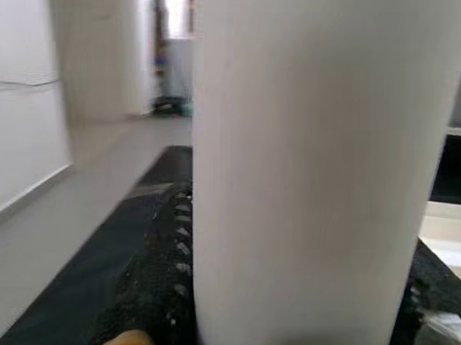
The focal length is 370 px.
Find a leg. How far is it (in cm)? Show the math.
Position in the image: (326, 165)
Opposite edges: (193, 170), (434, 176)
Size in the image = √((434 - 193)² + (176 - 170)²) = 241 px
Actual size ≈ 3.6 cm
Distance from the camera = focal length × actual size / size in the image = 370 × 3.6 / 241 = 5.5 cm
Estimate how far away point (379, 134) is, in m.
0.051
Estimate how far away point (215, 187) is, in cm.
5.4
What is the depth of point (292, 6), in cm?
4.7
